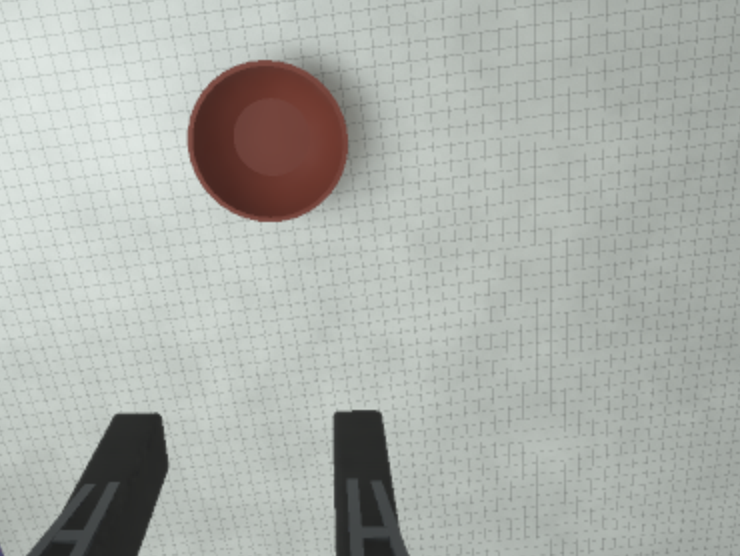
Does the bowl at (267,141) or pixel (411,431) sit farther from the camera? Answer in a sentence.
It would be pixel (411,431).

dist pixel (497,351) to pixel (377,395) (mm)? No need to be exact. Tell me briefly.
92 mm or so.

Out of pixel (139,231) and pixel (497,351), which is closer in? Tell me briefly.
Closer: pixel (139,231)

